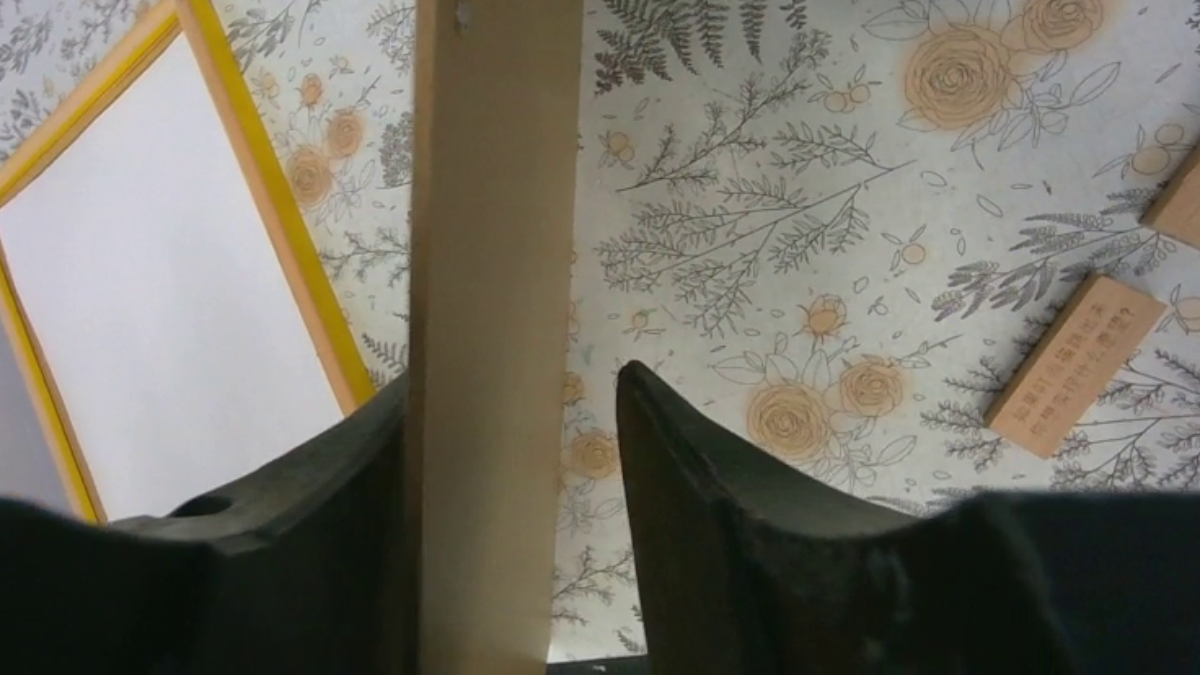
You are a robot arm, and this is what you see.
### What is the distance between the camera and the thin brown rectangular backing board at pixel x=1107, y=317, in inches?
10.8 in

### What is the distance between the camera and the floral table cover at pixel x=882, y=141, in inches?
12.4 in

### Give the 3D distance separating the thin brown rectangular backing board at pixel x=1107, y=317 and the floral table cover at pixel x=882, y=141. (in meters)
0.111 m

